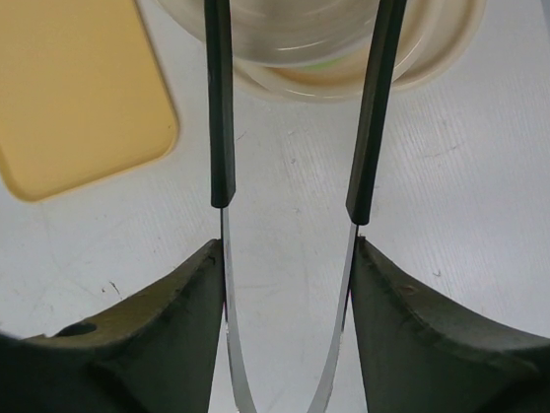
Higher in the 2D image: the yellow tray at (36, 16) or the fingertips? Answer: the yellow tray at (36, 16)
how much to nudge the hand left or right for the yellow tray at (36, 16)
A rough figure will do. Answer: left by 261 mm
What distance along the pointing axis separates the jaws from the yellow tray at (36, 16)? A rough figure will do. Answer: 336 mm
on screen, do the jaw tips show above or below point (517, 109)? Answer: below
